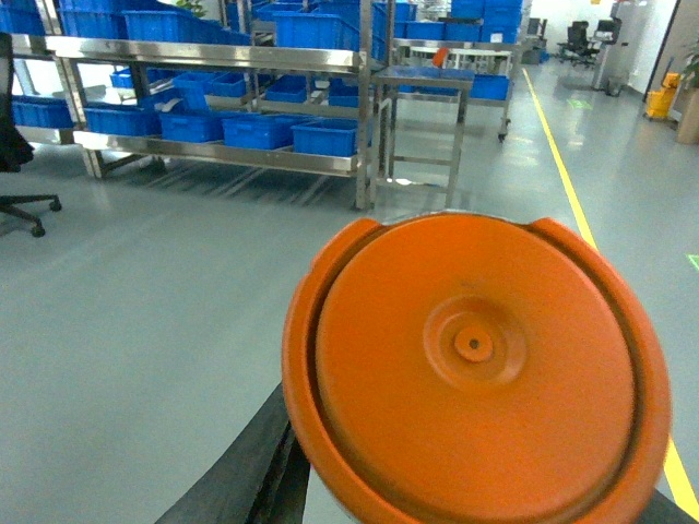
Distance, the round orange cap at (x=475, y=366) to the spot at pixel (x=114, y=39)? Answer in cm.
296.9

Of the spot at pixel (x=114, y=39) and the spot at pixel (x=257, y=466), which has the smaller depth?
spot at pixel (x=257, y=466)

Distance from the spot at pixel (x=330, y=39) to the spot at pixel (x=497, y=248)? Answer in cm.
234.8

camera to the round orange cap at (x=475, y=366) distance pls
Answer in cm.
6.8

